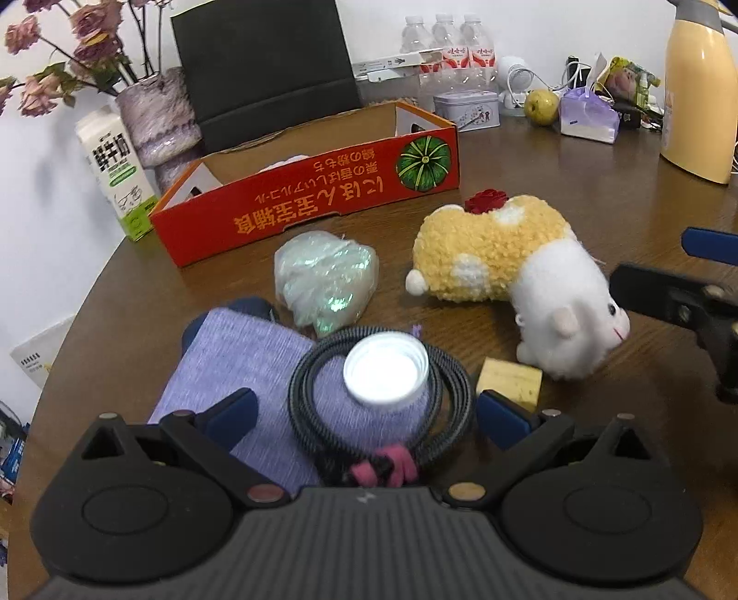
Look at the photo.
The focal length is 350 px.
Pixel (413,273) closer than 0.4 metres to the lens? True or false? true
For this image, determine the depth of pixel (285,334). 0.189 metres
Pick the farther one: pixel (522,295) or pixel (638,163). pixel (638,163)
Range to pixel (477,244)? 0.186 metres
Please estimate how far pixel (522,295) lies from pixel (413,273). 0.066 metres
